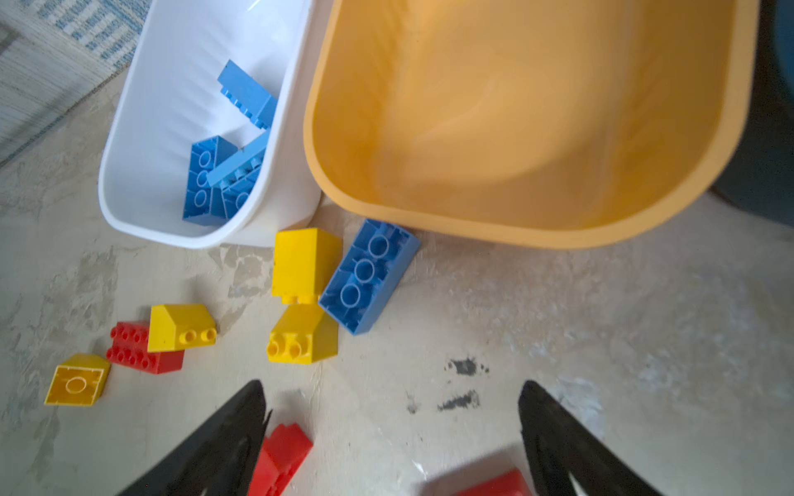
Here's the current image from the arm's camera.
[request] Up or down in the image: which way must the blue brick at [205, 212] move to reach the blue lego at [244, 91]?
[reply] up
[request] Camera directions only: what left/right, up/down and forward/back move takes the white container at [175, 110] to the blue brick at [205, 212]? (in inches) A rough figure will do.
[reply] 1 inch to the right, 3 inches down, 0 inches back
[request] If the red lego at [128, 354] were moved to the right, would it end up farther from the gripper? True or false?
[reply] false
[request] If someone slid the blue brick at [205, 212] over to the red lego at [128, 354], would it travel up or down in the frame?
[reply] down
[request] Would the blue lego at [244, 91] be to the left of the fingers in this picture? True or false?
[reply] true
